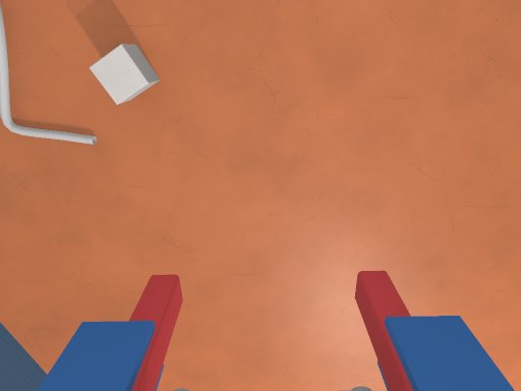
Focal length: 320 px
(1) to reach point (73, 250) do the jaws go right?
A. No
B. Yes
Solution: A
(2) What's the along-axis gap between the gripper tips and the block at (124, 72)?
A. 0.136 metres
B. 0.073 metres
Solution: A
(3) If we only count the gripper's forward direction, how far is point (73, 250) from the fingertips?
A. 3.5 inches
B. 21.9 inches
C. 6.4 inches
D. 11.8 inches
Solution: C
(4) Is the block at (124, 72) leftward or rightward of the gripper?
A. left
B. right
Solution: A
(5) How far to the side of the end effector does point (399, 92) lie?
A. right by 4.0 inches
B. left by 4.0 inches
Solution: A
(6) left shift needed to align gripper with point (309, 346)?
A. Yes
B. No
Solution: B
